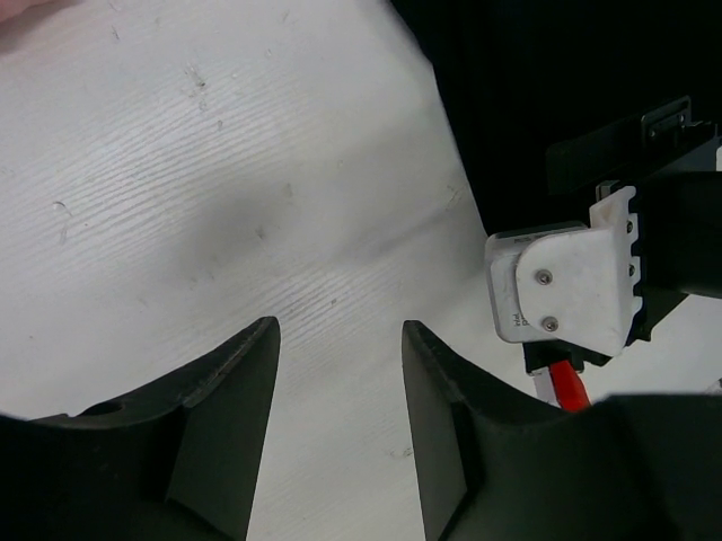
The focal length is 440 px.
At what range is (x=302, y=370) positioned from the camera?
0.931ft

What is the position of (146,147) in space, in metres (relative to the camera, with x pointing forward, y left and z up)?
(0.231, 0.111, 0.069)

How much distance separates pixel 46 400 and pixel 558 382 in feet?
0.855

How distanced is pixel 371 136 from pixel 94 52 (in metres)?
0.151

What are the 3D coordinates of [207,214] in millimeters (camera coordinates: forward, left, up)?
(247, 84, 35)

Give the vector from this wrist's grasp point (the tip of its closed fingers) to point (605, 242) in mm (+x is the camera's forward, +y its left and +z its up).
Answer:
(1, -91, 29)

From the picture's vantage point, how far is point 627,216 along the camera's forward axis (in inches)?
6.99

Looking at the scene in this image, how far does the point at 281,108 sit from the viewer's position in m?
0.248

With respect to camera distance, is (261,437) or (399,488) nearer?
(261,437)

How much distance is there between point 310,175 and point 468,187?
0.107 meters

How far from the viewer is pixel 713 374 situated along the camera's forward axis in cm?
40.7

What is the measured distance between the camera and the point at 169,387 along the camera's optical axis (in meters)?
0.087

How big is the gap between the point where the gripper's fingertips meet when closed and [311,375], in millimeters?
146

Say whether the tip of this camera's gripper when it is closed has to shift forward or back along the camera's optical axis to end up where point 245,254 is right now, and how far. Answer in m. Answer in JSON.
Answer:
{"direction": "forward", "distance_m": 0.109}

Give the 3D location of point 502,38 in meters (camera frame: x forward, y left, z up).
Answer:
(0.270, -0.091, 0.148)

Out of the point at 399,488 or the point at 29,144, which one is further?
the point at 399,488

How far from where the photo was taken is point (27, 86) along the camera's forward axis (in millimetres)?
211

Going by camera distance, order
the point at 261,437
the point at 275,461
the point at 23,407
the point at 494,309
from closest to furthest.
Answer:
the point at 261,437
the point at 494,309
the point at 23,407
the point at 275,461

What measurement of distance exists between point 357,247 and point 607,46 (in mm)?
218

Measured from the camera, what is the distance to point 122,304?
24.3cm

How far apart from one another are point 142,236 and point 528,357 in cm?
20.3

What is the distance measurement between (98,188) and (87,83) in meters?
0.052

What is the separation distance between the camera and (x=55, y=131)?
0.218 meters

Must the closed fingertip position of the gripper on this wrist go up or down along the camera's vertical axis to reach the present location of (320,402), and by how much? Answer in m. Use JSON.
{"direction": "down", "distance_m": 0.066}

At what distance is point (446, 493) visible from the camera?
8.3cm

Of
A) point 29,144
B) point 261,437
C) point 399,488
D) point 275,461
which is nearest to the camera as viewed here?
point 261,437

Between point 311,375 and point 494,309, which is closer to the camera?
point 494,309
